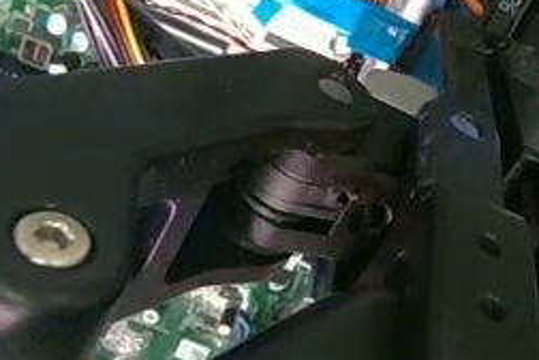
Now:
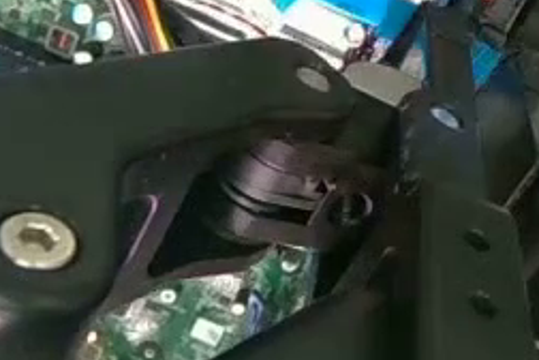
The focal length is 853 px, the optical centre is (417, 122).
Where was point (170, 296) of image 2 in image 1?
[152, 317]
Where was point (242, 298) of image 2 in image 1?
[228, 319]
